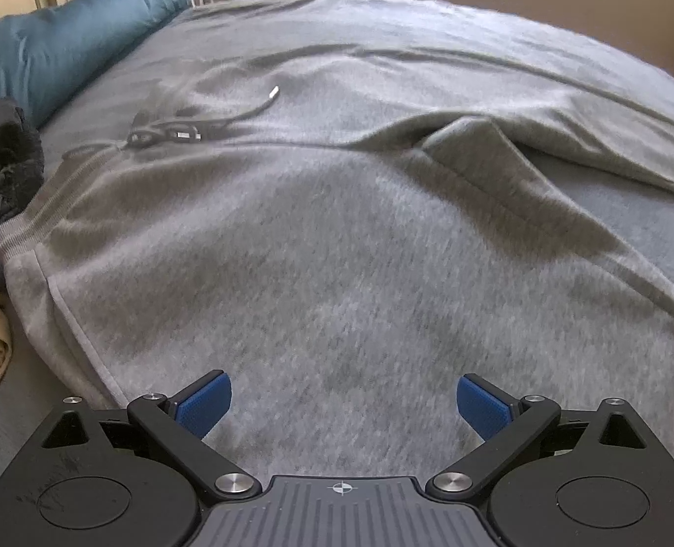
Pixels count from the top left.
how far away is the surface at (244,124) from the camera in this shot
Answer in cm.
27.7

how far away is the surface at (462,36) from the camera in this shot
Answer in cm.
44.8

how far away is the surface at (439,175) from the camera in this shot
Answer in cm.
22.0

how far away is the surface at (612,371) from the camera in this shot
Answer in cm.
15.4

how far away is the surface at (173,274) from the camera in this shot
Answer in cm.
18.3

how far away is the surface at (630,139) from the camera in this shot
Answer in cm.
29.3

